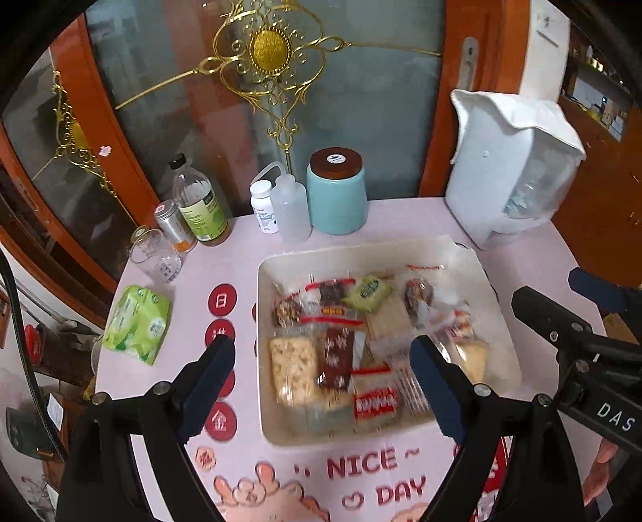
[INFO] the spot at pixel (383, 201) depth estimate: 509 mm.
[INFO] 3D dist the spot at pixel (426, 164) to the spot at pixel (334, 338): 420 mm.
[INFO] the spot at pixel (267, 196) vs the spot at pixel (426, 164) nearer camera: The spot at pixel (267, 196).
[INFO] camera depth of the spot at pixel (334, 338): 305 mm.
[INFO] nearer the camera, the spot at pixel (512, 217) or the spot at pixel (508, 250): The spot at pixel (512, 217).
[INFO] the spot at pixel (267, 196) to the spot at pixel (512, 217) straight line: 428 mm.
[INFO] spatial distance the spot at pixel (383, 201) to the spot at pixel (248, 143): 304 mm.
